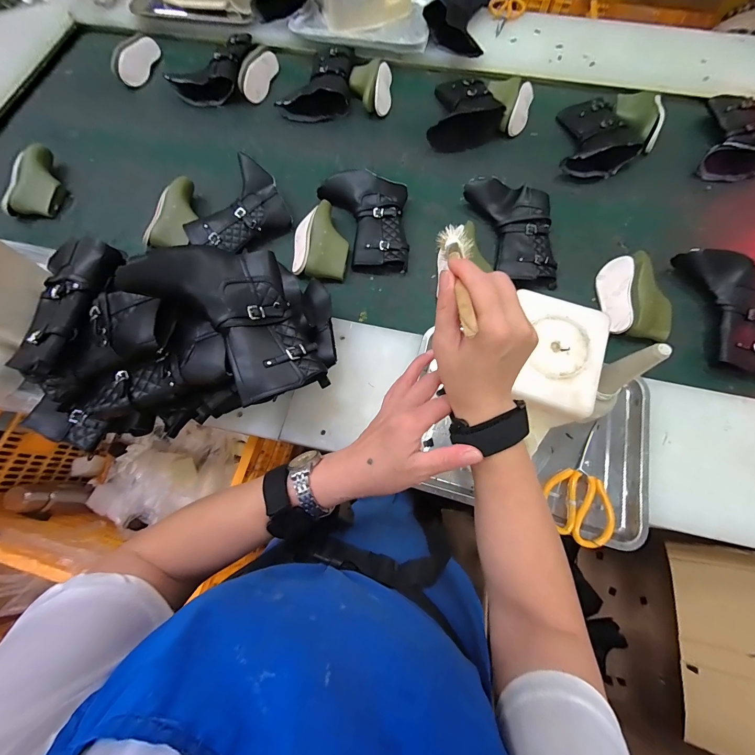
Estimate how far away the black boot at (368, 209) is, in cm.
74.0
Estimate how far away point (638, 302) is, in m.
0.627
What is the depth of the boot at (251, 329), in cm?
47.8
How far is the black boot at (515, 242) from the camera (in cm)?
72.4
